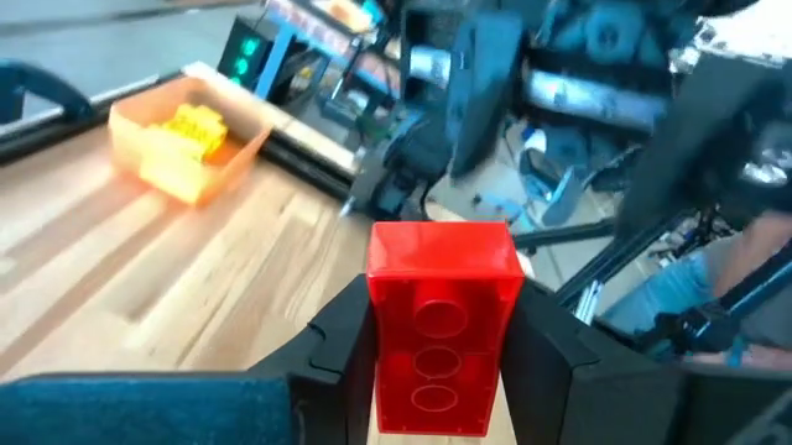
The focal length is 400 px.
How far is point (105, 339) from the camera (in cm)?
30.8
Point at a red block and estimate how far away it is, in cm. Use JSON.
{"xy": [447, 277], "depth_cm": 8.3}
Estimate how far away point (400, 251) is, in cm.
9.0
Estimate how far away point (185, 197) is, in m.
0.454
